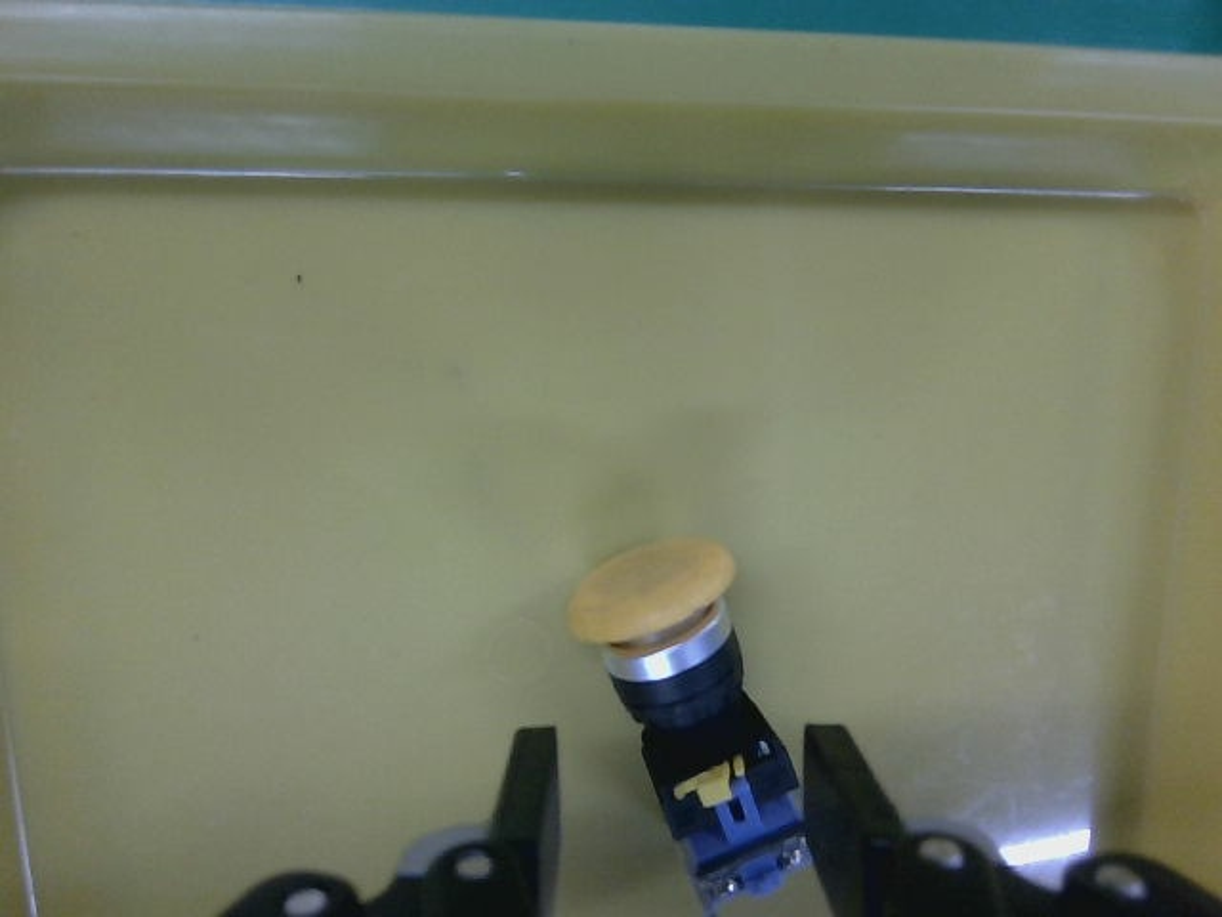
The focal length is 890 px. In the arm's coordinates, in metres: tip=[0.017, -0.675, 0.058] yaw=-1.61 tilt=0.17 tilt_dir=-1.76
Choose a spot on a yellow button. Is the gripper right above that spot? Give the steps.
Yellow button: at (652, 587)
Where the gripper would land: (650, 718)
Offset right in the image ≈ 0.001 m
Offset up in the image ≈ 0.027 m
Image right, in the arm's axes = (cos(yaw), sin(yaw)) = (cos(-1.61), sin(-1.61)) = (-0.039, -0.999)
Image up, in the arm's axes = (-sin(yaw), cos(yaw)) = (0.999, -0.039)
Move = offset right · image right + offset up · image up = 0.001 · (-0.039, -0.999) + 0.027 · (0.999, -0.039) = (0.027, -0.002) m
New position = tip + move = (0.017, -0.675) + (0.027, -0.002) = (0.044, -0.677) m
Length of the move = √(0.027² + (-0.002)²) = 0.027 m
Lined up (within 0.02 m)? 0.027 ≥ 0.02, so no
